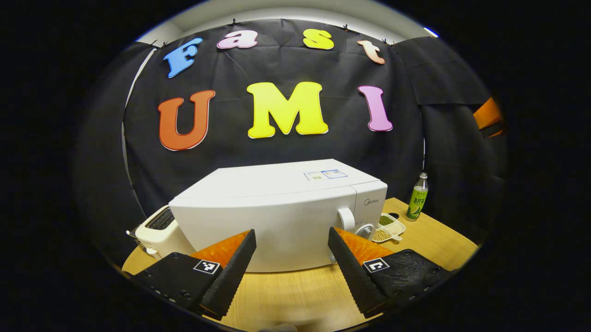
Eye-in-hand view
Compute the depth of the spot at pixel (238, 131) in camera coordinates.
In this image, the depth of the spot at pixel (238, 131) is roughly 0.554 m.

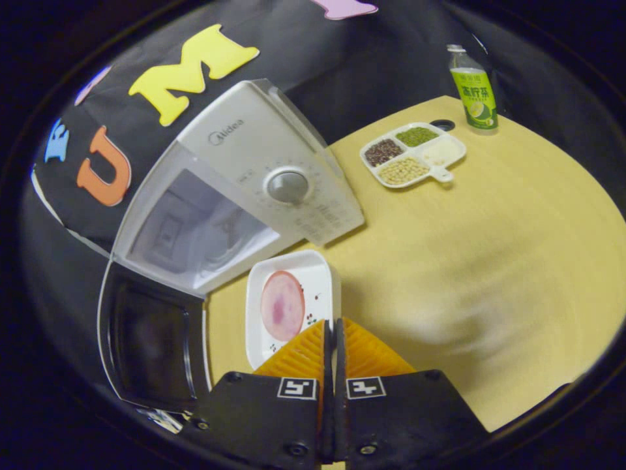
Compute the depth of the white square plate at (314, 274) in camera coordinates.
In this image, the depth of the white square plate at (314, 274) is roughly 0.197 m.

